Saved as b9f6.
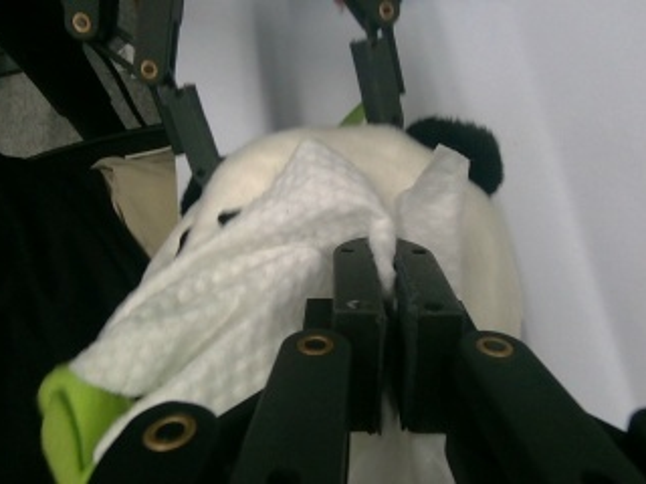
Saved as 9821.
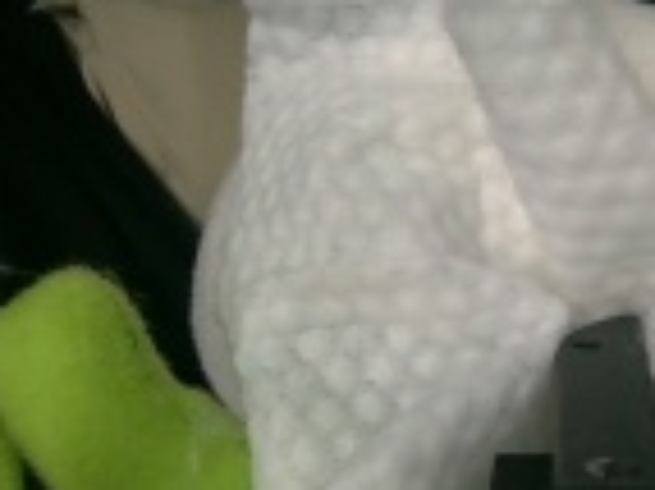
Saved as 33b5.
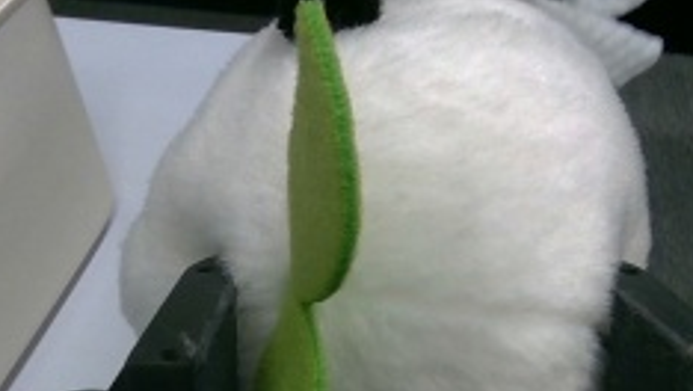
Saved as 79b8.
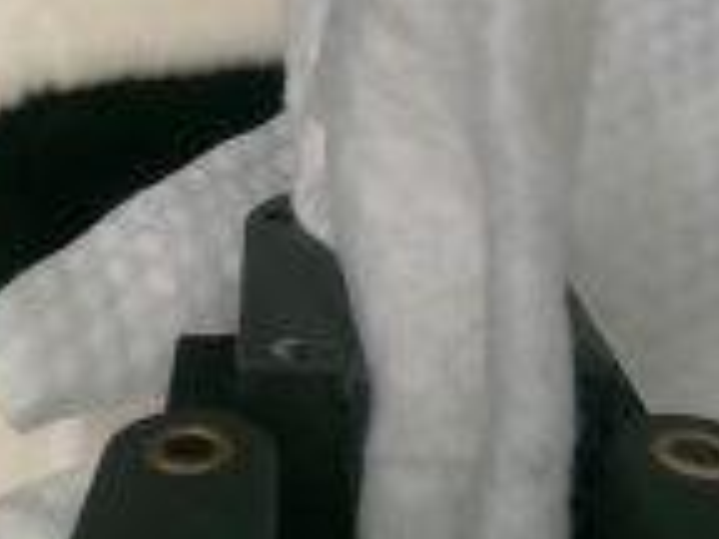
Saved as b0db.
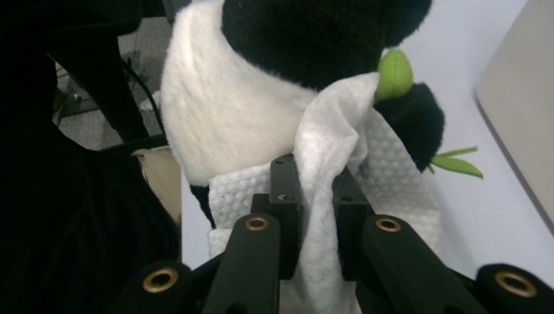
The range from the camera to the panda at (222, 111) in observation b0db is 12.9 centimeters.
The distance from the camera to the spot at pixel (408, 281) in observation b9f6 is 8.5 centimeters.
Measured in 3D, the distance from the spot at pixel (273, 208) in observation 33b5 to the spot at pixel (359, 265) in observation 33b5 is 1.6 centimeters.
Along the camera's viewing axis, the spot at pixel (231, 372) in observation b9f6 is 9.0 centimeters out.
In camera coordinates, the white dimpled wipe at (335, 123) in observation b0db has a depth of 9.0 centimeters.
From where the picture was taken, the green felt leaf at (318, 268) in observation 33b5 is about 8.1 centimeters away.
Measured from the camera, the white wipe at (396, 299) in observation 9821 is 9.6 centimeters away.
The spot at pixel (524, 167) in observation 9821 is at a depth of 9.6 centimeters.
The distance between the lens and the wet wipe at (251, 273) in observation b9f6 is 9.9 centimeters.
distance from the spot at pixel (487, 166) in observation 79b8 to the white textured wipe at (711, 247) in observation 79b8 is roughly 4.1 centimeters
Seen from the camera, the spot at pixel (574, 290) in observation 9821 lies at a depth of 10.0 centimeters.
